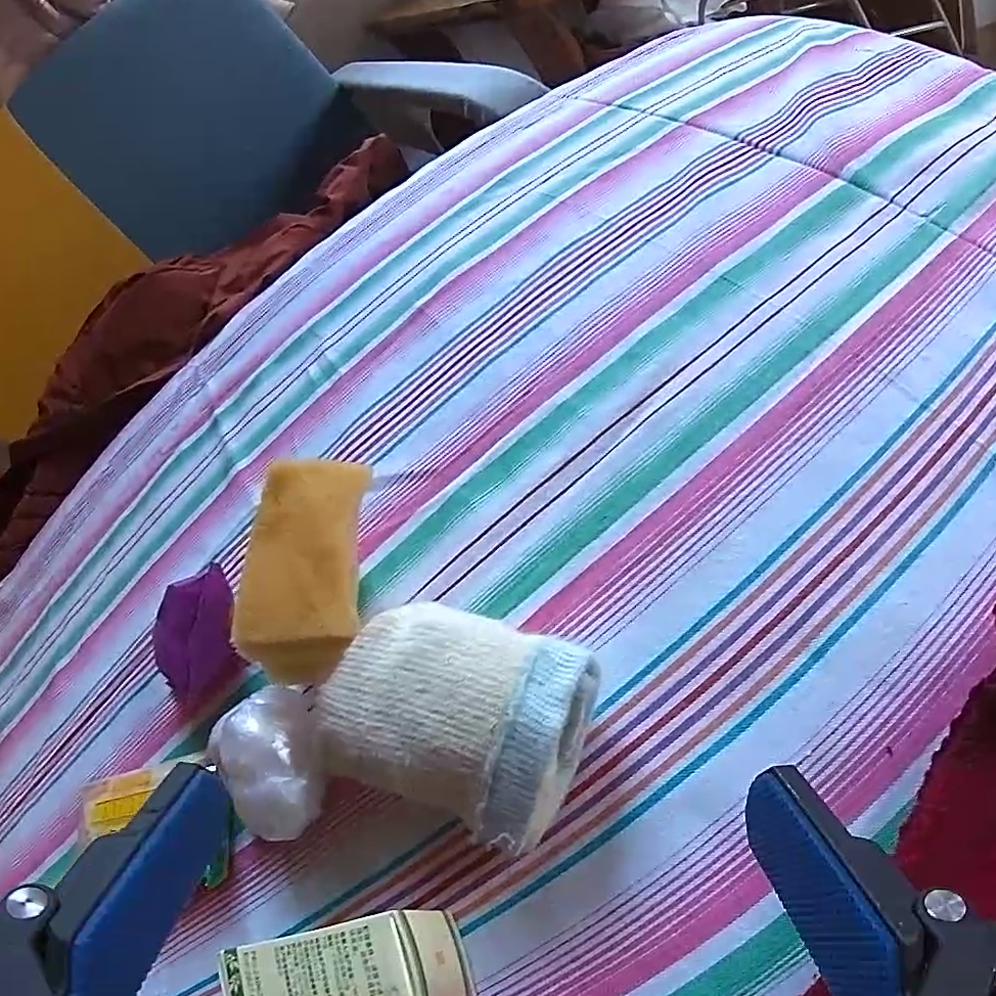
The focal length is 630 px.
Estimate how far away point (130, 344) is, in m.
0.468
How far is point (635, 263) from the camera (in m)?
0.250
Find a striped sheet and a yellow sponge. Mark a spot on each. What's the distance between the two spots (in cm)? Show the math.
Striped sheet: pixel (744, 358), depth: about 20.5 cm
Yellow sponge: pixel (296, 622), depth: about 17.2 cm
Difference across the image: about 17.5 cm
Depth difference = 20.5 - 17.2 = 3.3 cm
Straight-line distance = sqrt(difference across the image^2 + depth difference^2) = sqrt(17.5^2 + 3.3^2) = 17.8 cm
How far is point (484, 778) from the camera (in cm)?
14.5
